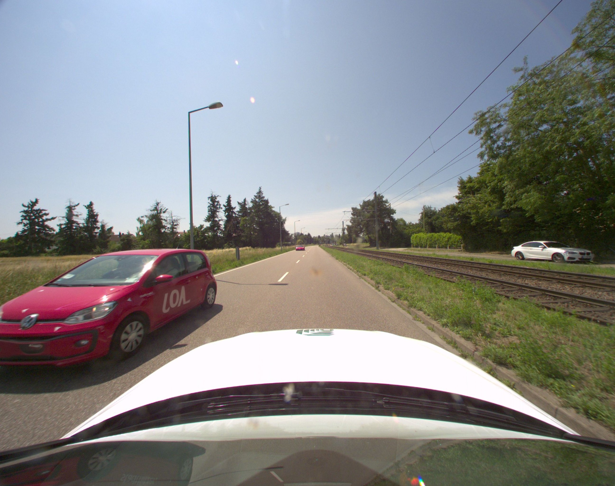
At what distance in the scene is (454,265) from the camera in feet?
45.2

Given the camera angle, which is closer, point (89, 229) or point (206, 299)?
point (206, 299)

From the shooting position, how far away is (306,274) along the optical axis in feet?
37.2

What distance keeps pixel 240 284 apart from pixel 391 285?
18.0ft

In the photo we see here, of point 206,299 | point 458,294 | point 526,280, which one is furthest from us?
point 526,280

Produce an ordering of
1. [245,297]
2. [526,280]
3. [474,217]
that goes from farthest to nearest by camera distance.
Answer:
[474,217]
[526,280]
[245,297]

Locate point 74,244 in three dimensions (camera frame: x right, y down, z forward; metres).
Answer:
(-81.82, 1.03, 79.42)

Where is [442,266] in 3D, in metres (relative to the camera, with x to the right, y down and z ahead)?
(7.73, 1.44, 13.59)

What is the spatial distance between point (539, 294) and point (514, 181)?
17424 mm

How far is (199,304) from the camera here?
503cm

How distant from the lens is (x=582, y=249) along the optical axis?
563 inches

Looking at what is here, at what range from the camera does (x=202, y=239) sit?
7877cm

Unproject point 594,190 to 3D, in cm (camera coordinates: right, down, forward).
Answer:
(1733, -306, 1408)

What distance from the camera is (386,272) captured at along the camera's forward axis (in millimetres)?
8191

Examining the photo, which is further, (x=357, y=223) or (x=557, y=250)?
(x=357, y=223)

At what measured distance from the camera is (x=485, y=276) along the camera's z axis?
31.2 ft

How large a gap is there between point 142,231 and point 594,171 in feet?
325

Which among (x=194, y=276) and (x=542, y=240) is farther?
(x=542, y=240)

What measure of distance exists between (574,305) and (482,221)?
77.3 feet

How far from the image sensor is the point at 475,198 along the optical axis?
2536 centimetres

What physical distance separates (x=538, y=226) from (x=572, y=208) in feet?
7.51

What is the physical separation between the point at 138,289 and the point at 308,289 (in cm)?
496

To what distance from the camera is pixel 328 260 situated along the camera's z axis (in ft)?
67.4
